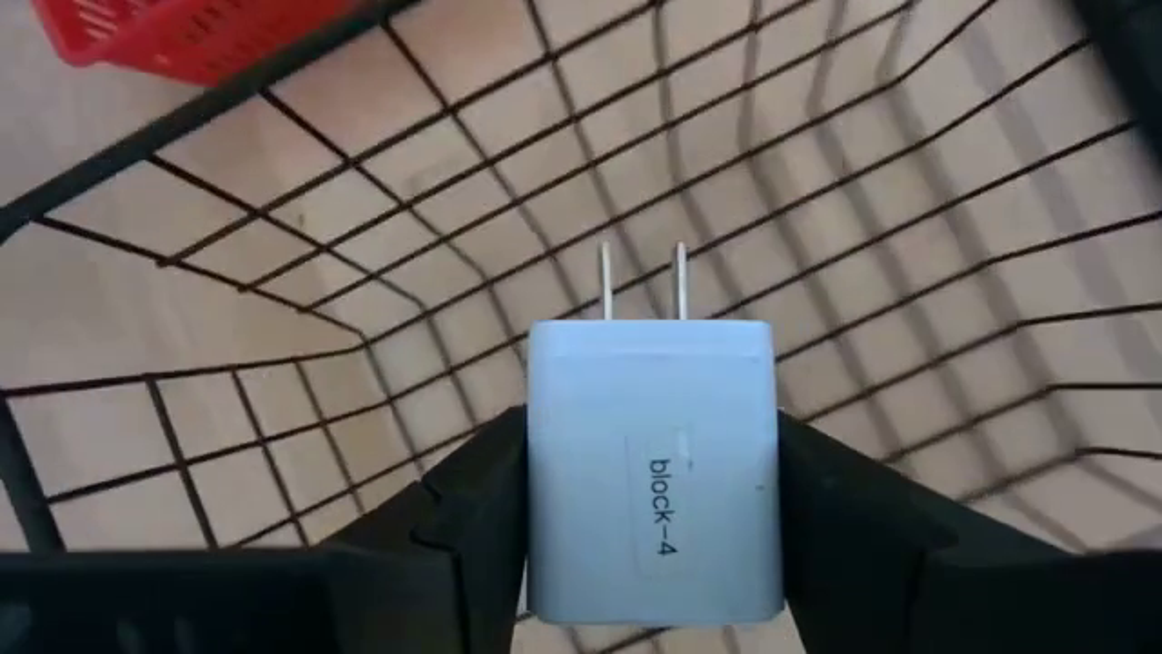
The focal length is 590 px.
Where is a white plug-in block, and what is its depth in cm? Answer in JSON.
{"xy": [656, 453], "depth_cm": 8.4}
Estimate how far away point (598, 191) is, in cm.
22.9
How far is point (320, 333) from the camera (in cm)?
24.0
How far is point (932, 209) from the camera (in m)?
0.215
